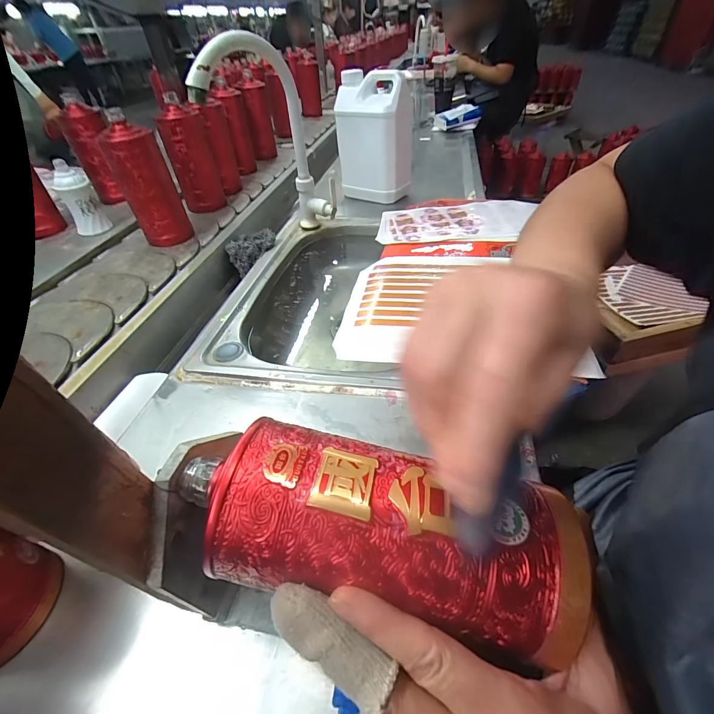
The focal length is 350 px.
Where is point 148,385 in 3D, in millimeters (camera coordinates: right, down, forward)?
(-262, 36, 435)

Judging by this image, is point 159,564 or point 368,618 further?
point 159,564

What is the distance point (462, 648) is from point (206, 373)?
381 mm

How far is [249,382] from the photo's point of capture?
0.417 metres

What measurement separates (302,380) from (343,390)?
5.3 cm

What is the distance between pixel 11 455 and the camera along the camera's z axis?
4.67 inches

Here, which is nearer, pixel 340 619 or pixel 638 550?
pixel 340 619

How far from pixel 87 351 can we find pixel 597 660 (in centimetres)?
54.7

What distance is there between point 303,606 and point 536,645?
10.2cm

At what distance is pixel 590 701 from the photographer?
0.148m

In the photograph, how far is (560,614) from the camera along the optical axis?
147mm

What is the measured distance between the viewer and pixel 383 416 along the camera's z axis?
0.364m

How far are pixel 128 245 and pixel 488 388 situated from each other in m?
0.741

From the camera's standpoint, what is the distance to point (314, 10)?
65.83 inches

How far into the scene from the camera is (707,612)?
14.2 cm

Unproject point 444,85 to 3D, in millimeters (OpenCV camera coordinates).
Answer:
(377, -1172, 1492)

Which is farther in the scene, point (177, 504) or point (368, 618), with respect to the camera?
point (177, 504)

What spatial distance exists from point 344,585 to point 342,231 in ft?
2.272

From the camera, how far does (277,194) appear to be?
0.852 metres

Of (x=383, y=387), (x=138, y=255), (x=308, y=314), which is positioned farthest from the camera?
(x=138, y=255)

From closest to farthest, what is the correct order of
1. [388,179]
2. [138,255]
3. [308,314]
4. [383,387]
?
[383,387] → [308,314] → [138,255] → [388,179]

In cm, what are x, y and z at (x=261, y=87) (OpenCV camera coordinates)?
(-27.5, -77.6, 99.8)

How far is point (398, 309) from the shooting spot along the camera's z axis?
476 mm
